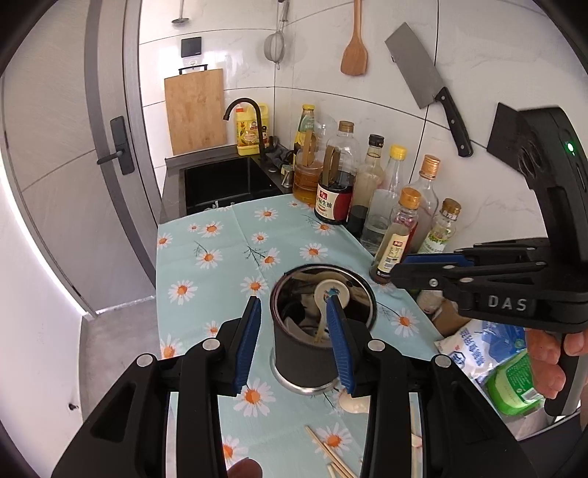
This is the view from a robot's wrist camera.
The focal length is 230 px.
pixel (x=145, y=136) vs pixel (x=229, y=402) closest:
pixel (x=229, y=402)
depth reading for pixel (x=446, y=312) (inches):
12.9
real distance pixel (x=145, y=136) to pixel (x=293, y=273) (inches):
38.3
